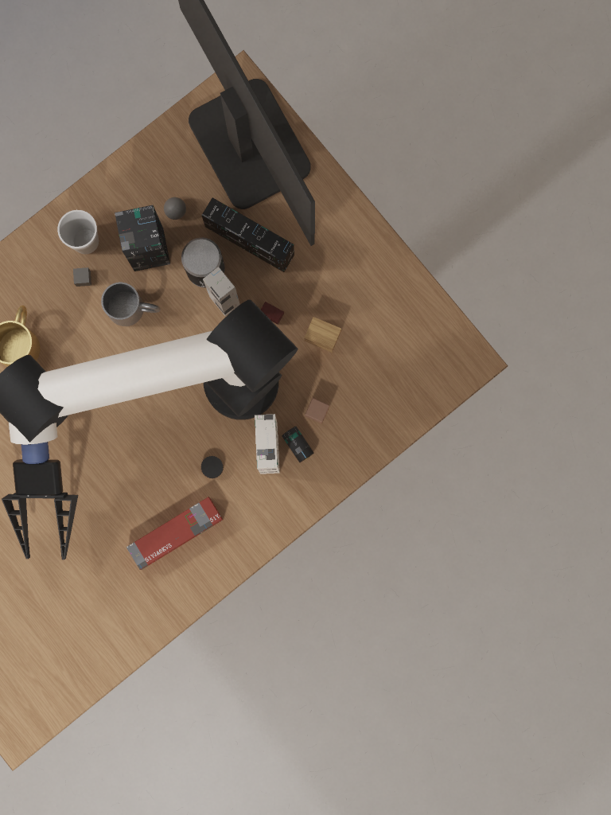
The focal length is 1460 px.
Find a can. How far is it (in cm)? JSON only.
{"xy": [201, 259], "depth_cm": 268.2}
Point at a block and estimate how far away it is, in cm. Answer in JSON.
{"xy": [272, 312], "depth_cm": 275.9}
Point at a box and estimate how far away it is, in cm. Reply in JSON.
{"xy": [221, 291], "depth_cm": 260.8}
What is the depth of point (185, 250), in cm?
268.4
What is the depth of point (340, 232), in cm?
279.9
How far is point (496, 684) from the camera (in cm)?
348.8
